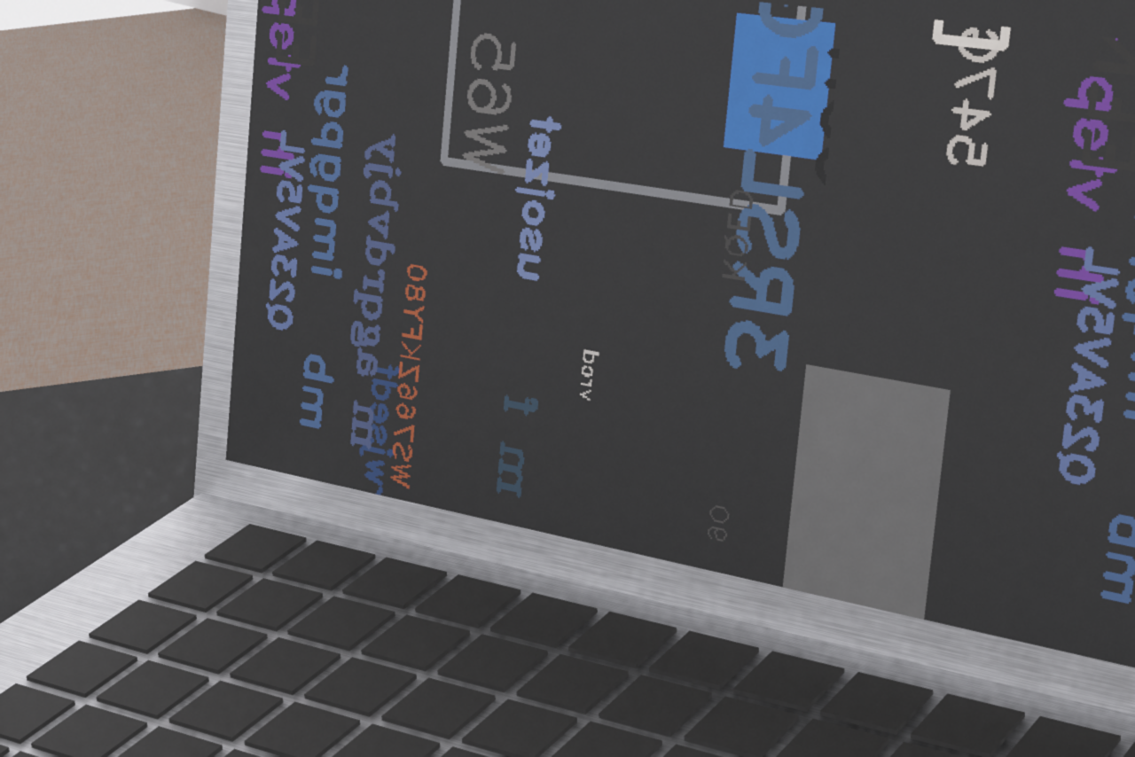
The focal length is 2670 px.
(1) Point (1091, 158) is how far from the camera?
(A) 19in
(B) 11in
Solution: A
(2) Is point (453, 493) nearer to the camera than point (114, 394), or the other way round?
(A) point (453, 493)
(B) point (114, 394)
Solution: A
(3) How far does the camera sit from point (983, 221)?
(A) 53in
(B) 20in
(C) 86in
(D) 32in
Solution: B
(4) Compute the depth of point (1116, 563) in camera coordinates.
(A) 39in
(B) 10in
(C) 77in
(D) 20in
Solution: D
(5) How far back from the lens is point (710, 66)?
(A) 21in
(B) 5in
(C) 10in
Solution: A
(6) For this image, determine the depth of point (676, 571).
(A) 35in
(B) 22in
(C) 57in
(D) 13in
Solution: B
